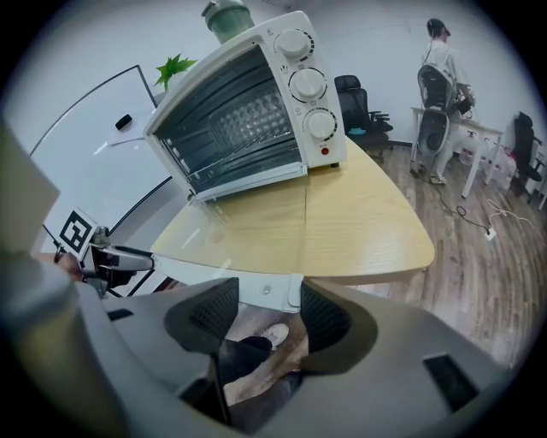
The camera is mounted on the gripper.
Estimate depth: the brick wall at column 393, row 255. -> I can't answer that: there isn't a brick wall in the photo.
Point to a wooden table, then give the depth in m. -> column 376, row 230, 0.119 m
